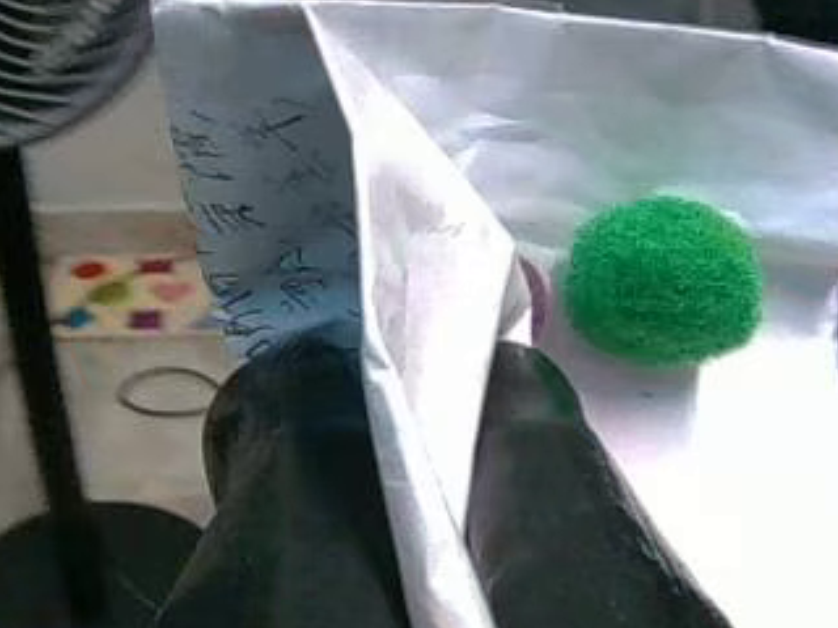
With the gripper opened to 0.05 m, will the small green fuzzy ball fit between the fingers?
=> Yes
